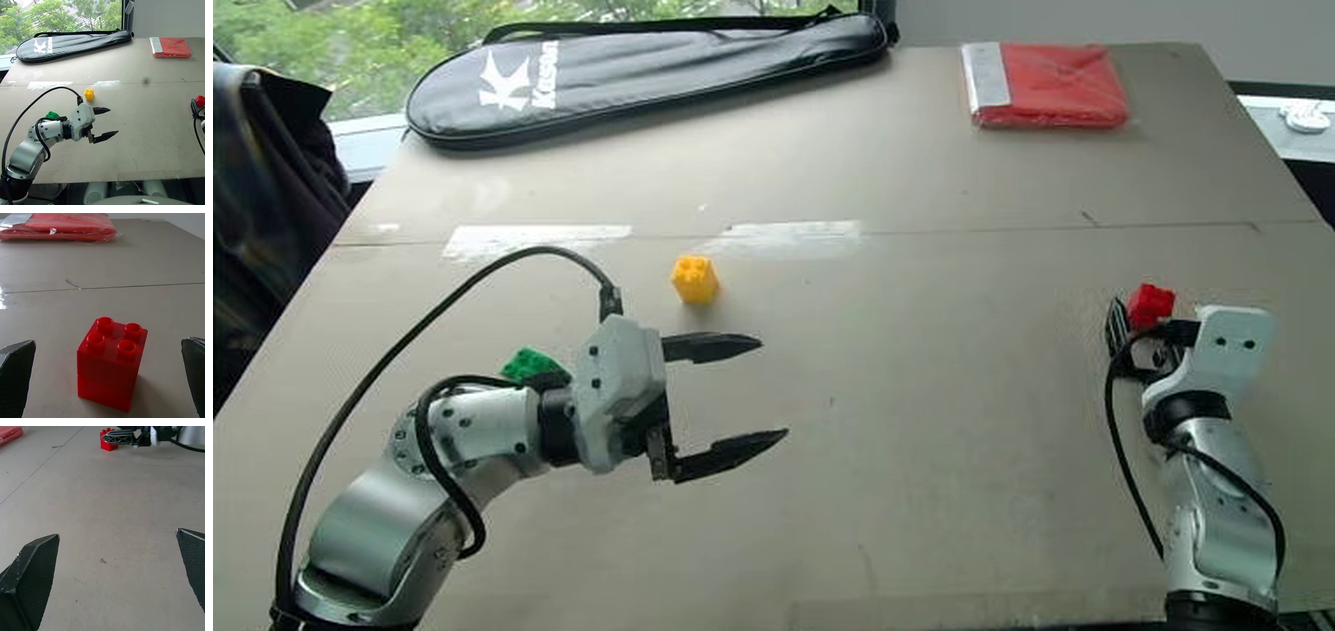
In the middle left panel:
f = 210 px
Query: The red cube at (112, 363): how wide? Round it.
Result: 3 cm, roughly.
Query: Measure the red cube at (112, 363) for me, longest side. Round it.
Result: Looks like 5 cm.
